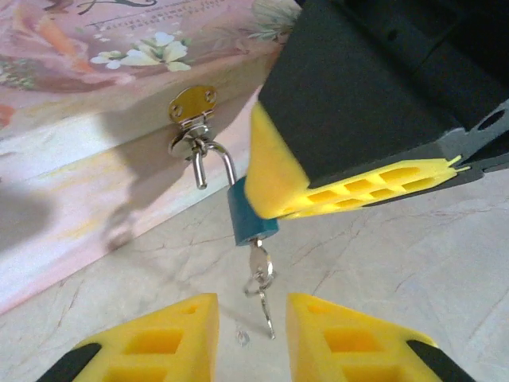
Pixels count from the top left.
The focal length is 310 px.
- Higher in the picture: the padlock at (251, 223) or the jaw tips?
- The padlock at (251, 223) is higher in the picture.
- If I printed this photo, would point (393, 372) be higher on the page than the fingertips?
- No.
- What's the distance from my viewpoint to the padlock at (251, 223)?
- Roughly 12.1 centimetres from the viewpoint.
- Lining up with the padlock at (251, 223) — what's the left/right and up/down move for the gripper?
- The move is 0.0 centimetres to the left and 0.9 centimetres up.
